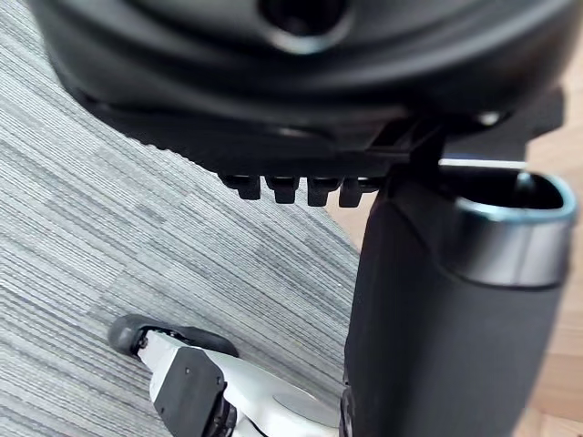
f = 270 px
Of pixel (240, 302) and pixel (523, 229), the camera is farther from pixel (240, 302).
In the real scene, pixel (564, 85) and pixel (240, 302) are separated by 48.4cm, point to point.
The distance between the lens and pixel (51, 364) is 36.2cm.
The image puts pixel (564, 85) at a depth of 20.9cm.
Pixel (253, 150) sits 6.1cm from the camera.
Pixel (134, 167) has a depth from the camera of 45.3cm.
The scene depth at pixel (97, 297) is 40.6cm.
